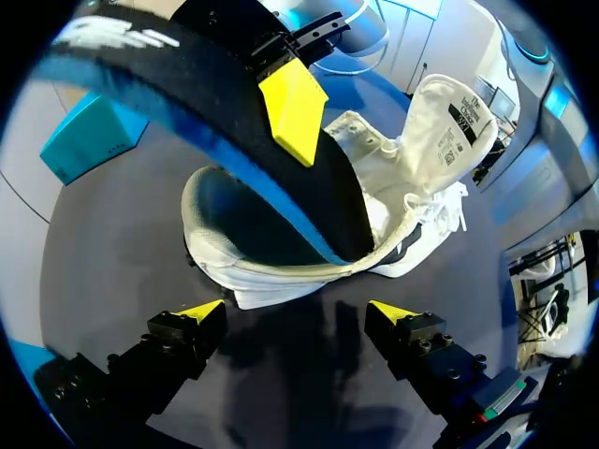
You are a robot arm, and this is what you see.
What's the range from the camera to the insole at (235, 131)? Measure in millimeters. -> 43 mm, roughly.
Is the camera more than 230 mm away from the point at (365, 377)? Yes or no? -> no
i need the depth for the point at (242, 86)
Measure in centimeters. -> I'd estimate 5.2 cm.
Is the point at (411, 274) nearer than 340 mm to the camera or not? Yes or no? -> yes
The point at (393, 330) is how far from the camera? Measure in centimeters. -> 6.9 cm from the camera.
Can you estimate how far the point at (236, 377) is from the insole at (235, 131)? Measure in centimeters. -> Close to 19.2 cm.
